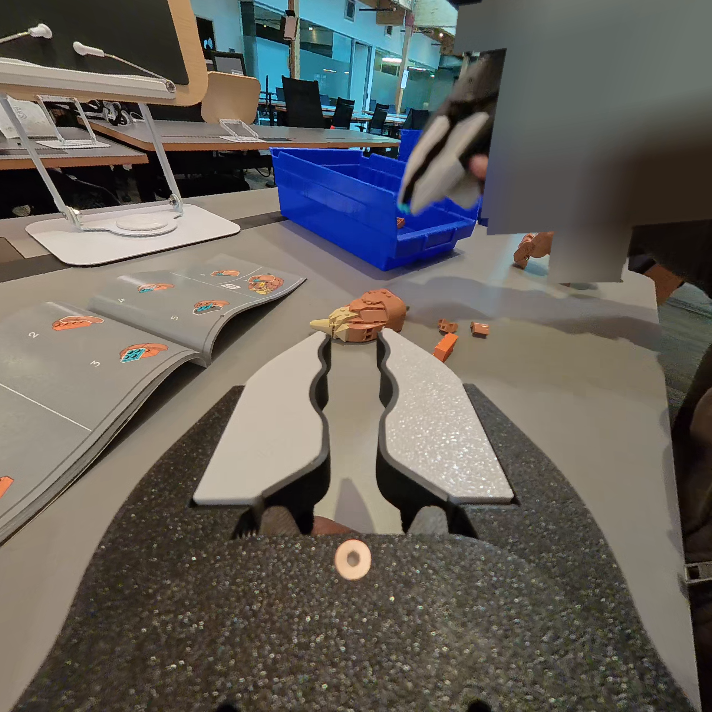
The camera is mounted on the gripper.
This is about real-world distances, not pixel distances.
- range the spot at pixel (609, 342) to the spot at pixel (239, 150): 215.0 cm
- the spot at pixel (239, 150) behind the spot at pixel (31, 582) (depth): 167.3 cm
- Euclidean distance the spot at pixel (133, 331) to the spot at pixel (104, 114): 211.4 cm
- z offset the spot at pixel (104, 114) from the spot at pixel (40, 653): 142.0 cm
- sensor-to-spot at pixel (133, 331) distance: 23.1 cm
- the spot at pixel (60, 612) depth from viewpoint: 12.7 cm
